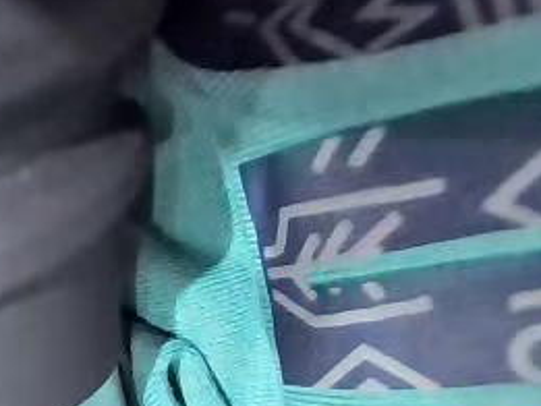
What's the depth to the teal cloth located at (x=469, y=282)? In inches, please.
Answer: 2.2 inches
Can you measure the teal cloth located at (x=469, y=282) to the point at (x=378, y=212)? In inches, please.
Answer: 0.4 inches
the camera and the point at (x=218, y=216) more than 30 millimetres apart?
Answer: Yes
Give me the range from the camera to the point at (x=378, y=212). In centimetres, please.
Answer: 5.8 centimetres
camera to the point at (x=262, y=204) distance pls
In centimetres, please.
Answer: 6.5 centimetres
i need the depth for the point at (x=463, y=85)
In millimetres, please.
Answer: 54 millimetres
